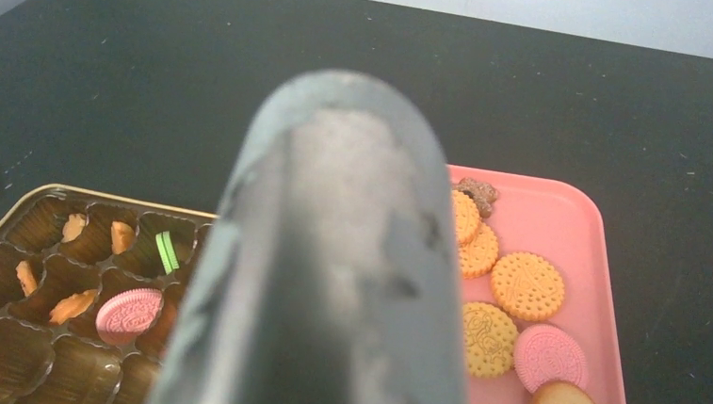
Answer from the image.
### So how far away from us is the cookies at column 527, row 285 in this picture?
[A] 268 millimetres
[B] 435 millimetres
A

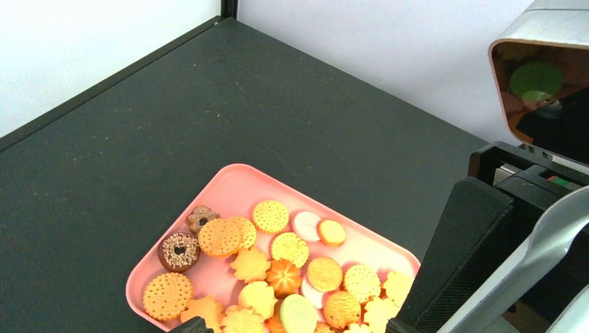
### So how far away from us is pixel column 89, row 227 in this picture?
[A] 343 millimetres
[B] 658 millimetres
A

